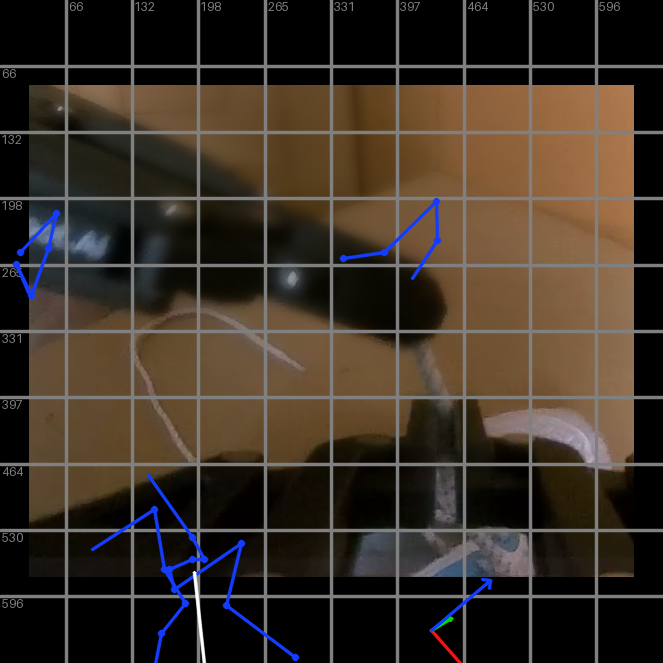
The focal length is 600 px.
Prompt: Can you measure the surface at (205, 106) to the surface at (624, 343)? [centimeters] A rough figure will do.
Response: around 89 cm

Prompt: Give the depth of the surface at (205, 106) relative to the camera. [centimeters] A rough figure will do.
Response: around 106 cm

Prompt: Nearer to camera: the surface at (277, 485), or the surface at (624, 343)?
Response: the surface at (277, 485)

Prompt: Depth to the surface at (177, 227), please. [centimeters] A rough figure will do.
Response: around 12 cm

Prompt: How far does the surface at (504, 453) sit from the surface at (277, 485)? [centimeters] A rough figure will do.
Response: around 4 cm

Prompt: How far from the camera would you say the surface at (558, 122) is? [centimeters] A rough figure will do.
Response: around 53 cm

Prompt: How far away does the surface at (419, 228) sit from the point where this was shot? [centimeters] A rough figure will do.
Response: around 56 cm

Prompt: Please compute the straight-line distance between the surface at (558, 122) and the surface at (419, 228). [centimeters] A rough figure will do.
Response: around 17 cm

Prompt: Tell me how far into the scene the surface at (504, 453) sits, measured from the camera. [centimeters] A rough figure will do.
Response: around 10 cm

